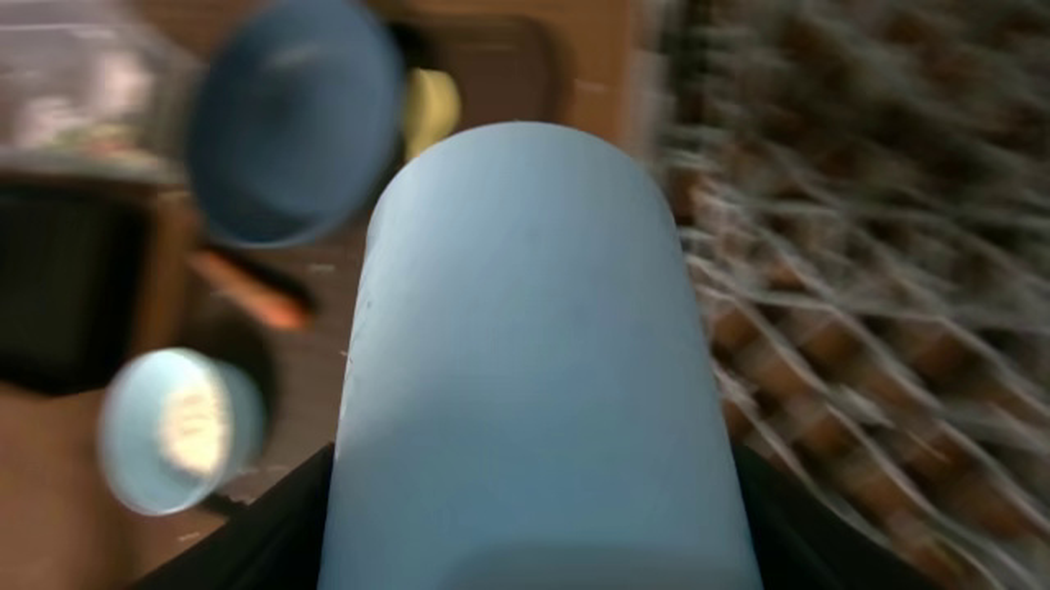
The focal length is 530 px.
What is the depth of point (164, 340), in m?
0.471
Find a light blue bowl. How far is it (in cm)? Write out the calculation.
Location: (158, 490)
Edges: (100, 431), (261, 431)
Size in the image = 261 - 100 = 161 px
True size ≈ 12.5 cm
Depth = focal length × true size / size in the image = 530 × 12.5 / 161 = 41.1 cm
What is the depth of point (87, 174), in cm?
50.5
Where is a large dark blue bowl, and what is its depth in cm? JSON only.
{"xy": [297, 112], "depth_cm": 44.9}
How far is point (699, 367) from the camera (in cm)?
8.8
